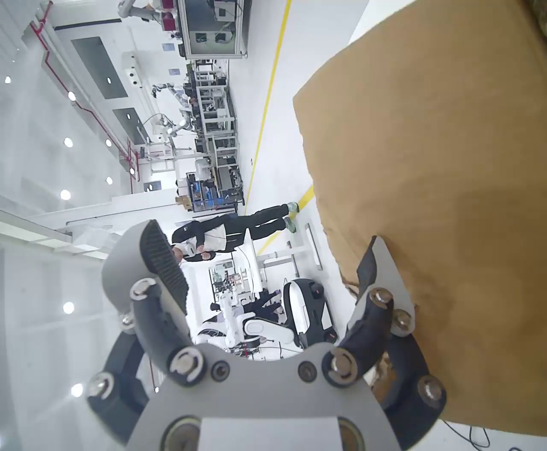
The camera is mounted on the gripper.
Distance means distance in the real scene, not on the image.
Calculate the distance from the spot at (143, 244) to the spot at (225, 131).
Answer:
I'd say 16.9 feet.
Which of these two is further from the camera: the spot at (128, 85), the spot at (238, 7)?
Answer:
The spot at (128, 85) lies farther out.
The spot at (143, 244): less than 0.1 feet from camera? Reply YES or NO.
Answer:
NO.
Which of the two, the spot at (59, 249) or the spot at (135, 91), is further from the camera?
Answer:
The spot at (135, 91) is farther.
